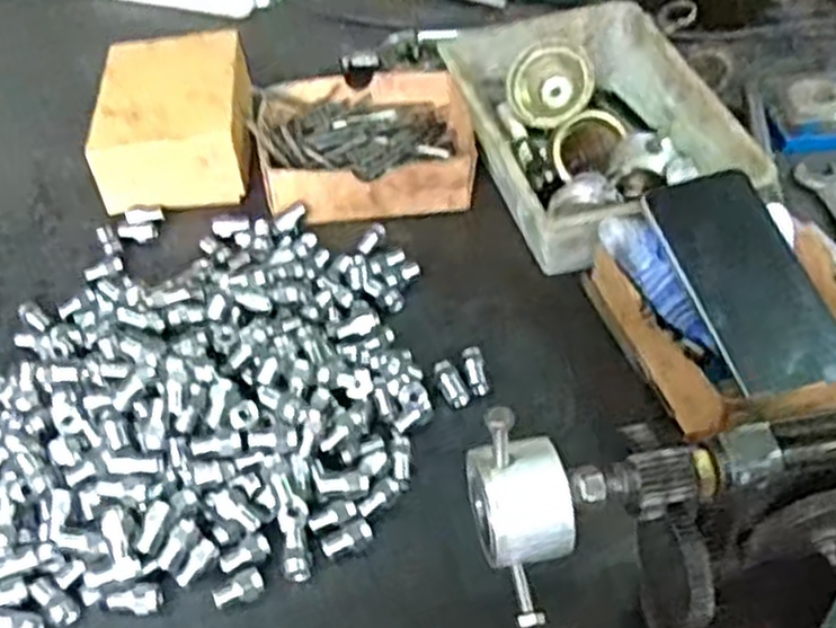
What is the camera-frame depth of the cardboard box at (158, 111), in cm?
72.5
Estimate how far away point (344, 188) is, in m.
0.675
